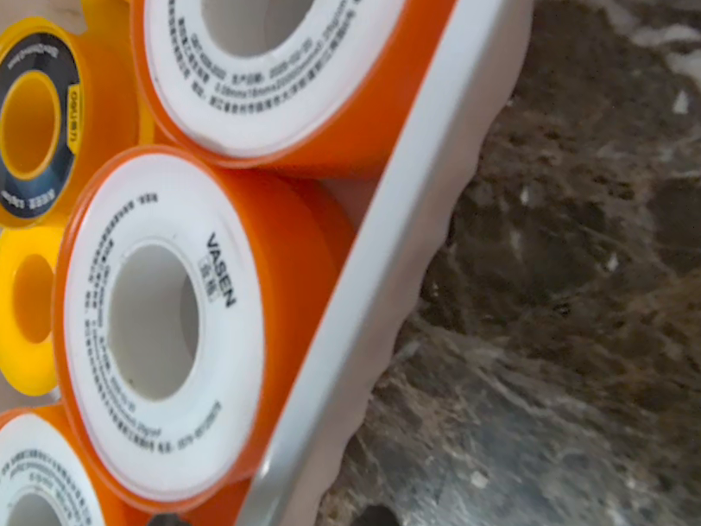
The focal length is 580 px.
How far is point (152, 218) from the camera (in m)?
0.128
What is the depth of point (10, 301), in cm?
19.8
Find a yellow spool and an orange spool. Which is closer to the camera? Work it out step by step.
Yellow spool: pixel (26, 249), depth ≈ 19.5 cm
Orange spool: pixel (198, 256), depth ≈ 11.8 cm
Compare the depths: 11.8 < 19.5
Closer to the camera: orange spool
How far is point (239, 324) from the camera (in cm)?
11.0
